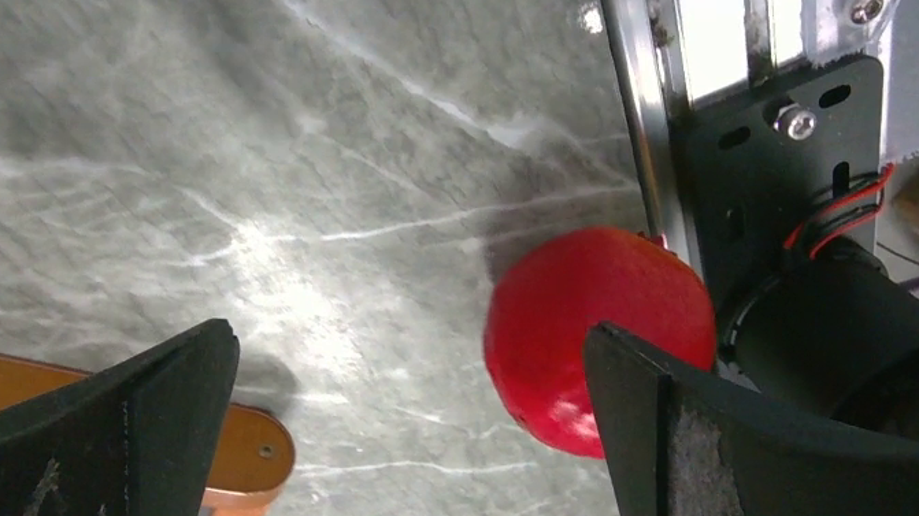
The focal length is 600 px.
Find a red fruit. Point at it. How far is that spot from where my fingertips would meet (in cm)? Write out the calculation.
Where the fingertips would meet: at (408, 334), depth ≈ 14.9 cm
Red fruit: at (600, 275), depth ≈ 17.4 cm
Forward = object depth - fingertip depth = 17.4 - 14.9 = 2.5 cm
Right of the fingertips ≈ 5.5 cm
Down from the fingertips ≈ -1.4 cm
Straight-line distance = √(forward² + right² + down²) = √(2.5² + 5.5² + (-1.4)²) = 6.2 cm
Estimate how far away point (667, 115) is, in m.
0.20
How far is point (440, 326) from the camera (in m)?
0.23
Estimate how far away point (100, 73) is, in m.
0.17
